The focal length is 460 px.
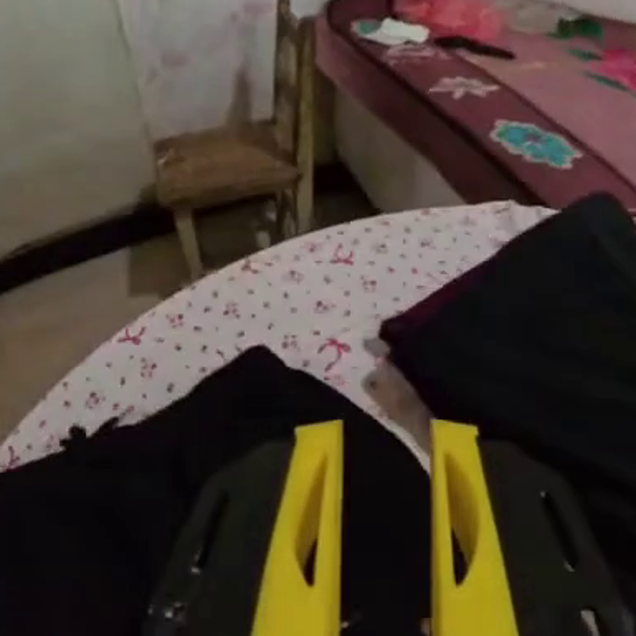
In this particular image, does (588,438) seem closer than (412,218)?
Yes

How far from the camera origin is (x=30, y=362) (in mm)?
1504

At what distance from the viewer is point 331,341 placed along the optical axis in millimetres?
364

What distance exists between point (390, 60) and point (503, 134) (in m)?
0.42

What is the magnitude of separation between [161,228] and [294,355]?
1618 mm

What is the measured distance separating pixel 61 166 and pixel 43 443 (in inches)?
59.92

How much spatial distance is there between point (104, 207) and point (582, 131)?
1568 millimetres

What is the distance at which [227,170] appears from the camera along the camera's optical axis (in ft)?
4.09

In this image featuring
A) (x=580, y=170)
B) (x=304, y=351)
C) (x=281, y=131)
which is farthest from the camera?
(x=281, y=131)

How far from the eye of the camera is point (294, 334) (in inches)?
14.56

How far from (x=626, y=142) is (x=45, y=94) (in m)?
1.64

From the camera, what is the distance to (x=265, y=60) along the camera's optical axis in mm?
1374

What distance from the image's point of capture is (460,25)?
1.26 m

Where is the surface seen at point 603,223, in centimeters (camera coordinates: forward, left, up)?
(32.9, -22.4, 8.6)

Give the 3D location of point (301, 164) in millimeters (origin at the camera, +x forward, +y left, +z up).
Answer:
(1253, 51, 418)

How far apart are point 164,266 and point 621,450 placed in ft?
5.60

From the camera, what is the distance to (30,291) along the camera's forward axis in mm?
1741

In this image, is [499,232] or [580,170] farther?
[580,170]

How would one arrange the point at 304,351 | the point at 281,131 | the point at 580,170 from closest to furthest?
1. the point at 304,351
2. the point at 580,170
3. the point at 281,131

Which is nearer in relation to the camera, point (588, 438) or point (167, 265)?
point (588, 438)

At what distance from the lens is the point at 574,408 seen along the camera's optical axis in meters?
0.26

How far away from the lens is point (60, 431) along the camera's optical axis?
320 mm

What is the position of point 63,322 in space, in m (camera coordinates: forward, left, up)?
(1.609, 0.940, 0.020)
